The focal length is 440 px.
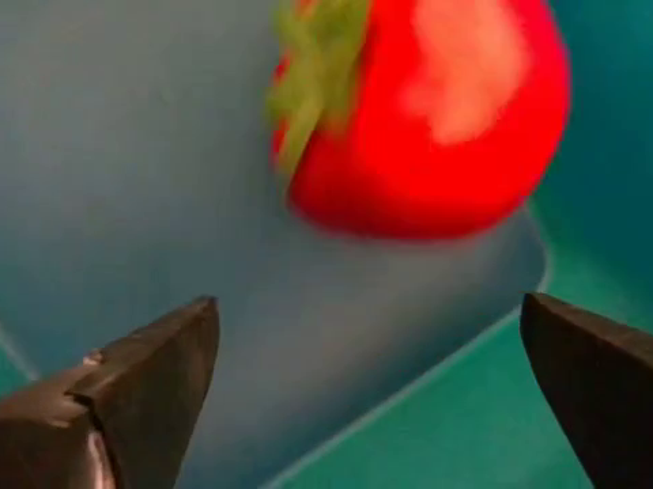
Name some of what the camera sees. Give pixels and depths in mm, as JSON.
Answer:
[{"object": "blue bin", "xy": [91, 163], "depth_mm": 131}]

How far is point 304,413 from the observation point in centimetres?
15.3

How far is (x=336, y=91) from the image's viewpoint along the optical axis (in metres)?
0.092

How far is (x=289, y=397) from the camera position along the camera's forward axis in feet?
0.498

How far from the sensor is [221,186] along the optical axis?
139 mm

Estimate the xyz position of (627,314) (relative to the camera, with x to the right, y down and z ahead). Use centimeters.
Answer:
(9.1, 2.1, 13.3)

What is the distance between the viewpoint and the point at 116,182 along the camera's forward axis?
0.438 feet

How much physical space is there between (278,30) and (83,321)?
0.356 ft

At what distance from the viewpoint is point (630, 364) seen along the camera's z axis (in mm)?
73

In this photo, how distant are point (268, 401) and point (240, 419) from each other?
11 mm

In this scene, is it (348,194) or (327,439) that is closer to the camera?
(348,194)

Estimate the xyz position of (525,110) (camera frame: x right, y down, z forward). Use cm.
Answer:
(4.2, -2.8, 9.4)

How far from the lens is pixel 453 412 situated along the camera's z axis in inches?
5.78

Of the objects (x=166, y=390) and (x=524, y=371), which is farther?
(x=524, y=371)

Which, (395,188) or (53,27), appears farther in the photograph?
(53,27)

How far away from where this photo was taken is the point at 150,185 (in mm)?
135

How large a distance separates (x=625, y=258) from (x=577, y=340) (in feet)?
0.201

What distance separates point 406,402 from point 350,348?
2.8 cm
